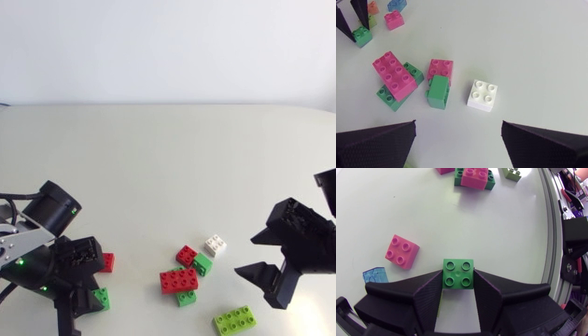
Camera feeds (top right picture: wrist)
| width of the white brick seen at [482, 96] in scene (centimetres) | 3.1 |
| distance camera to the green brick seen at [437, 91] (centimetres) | 18.2 |
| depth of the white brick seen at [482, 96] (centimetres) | 19.4 |
